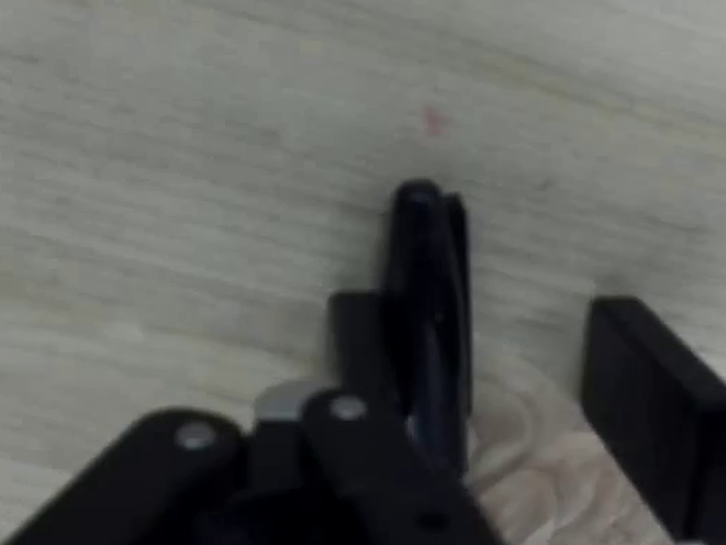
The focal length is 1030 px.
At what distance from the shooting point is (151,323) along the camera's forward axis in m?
0.169

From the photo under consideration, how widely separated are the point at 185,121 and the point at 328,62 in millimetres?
24

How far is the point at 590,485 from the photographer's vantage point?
183mm

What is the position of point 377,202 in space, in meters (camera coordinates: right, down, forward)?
(0.002, -0.011, 0.161)

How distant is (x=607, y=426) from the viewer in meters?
0.168

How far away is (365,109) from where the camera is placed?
156 millimetres

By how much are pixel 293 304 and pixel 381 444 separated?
0.175 ft

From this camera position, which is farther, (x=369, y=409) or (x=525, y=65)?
(x=525, y=65)

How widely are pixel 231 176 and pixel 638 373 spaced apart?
68 millimetres

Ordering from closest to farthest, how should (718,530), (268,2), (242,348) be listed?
(718,530), (268,2), (242,348)

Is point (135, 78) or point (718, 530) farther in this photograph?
point (135, 78)

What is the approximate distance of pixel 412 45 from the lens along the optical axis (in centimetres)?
15.2

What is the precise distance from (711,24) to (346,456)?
85 millimetres

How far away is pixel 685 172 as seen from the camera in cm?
16.1

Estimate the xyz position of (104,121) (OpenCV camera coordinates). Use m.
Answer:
(-0.040, -0.023, 0.155)

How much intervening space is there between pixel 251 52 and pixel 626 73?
5.6cm

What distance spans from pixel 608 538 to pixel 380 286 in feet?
0.212

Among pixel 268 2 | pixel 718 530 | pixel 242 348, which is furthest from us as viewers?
pixel 242 348

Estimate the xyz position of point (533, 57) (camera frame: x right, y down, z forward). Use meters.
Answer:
(0.025, -0.032, 0.153)

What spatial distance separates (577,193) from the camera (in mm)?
162

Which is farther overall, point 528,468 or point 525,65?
point 528,468

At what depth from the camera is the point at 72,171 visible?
0.158 m

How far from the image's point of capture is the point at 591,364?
0.172 m
